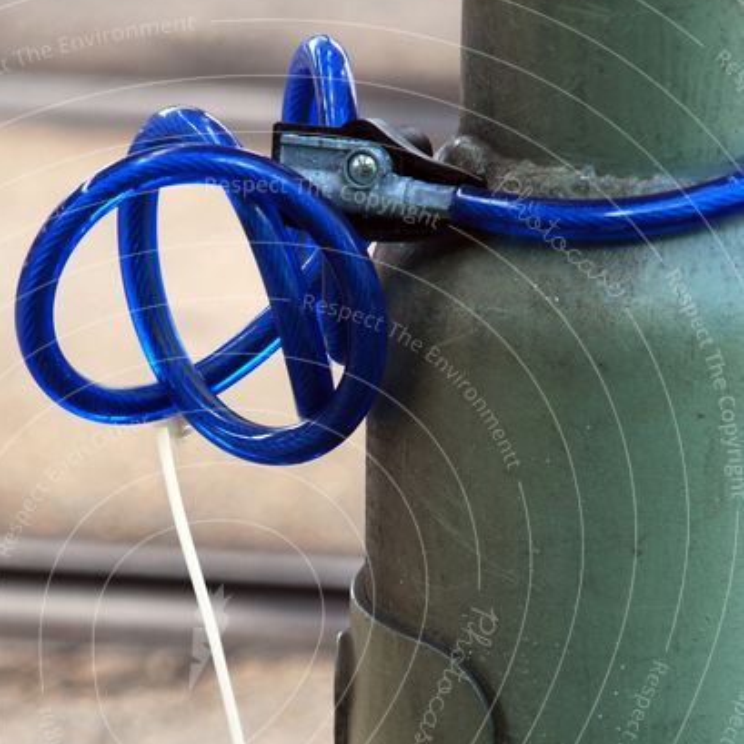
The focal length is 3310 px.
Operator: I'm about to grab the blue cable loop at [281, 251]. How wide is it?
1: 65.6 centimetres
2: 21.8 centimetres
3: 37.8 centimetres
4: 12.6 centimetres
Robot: 4: 12.6 centimetres
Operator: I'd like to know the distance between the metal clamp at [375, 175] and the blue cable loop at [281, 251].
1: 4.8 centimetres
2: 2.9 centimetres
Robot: 1: 4.8 centimetres
